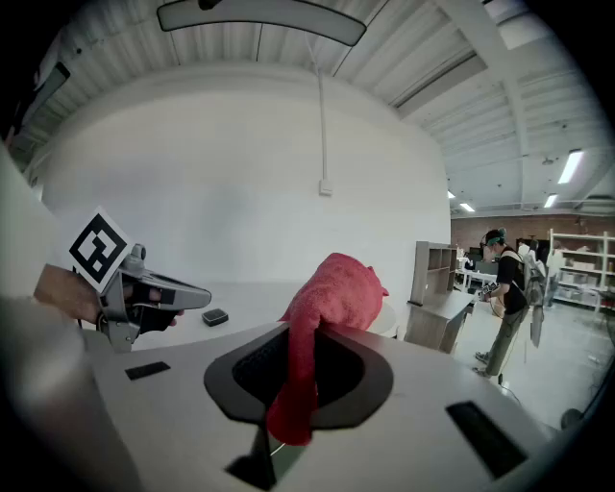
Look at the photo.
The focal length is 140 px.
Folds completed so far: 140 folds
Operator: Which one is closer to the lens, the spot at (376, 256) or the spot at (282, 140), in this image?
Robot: the spot at (282, 140)
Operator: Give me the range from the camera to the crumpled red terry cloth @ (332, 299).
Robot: about 10.1 cm
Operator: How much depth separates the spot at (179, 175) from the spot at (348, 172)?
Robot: about 30.1 cm
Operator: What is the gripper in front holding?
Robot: It is holding a red cloth.
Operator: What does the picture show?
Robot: A wide-angle view of a large workspace with a white table, a hand-held gripper on the left, a red cloth in the foreground and a person standing on the right.
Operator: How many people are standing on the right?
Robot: Just one
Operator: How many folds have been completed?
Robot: 140 folds have been completed.
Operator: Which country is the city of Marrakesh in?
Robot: Morocco
